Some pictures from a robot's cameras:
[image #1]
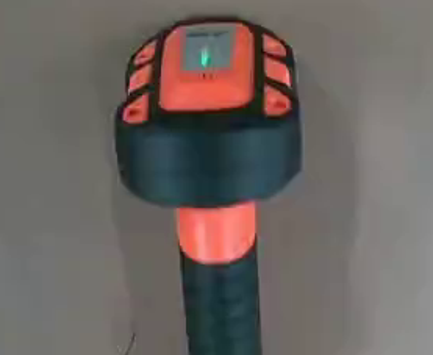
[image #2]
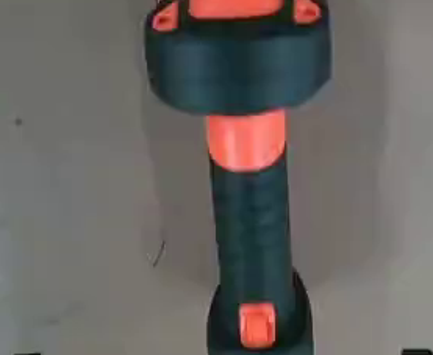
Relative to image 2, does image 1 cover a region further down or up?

Up.

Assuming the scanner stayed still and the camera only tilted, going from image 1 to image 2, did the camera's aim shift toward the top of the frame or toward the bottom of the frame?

Toward the bottom of the frame.

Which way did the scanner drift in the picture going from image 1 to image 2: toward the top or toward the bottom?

Toward the top.

